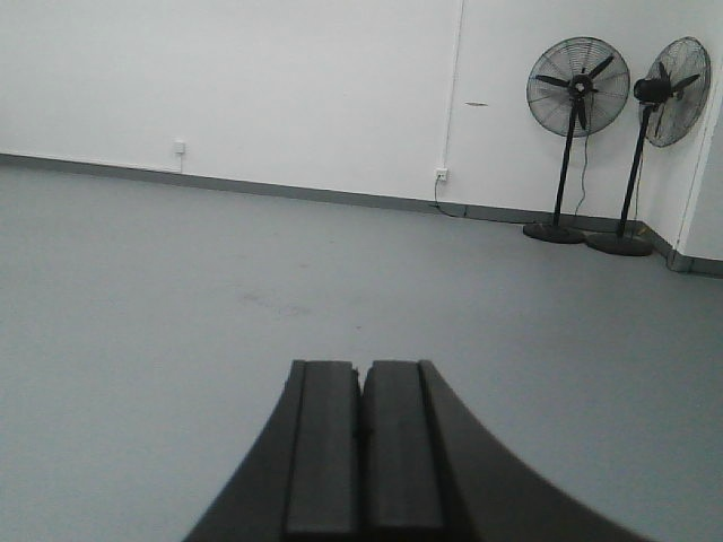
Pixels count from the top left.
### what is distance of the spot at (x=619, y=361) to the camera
I'd estimate 209 centimetres.

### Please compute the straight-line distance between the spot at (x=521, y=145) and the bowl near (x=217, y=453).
I can't see the bowl here.

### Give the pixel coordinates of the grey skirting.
(x=284, y=190)

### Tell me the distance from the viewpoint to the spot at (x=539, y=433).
Approximately 166 centimetres.

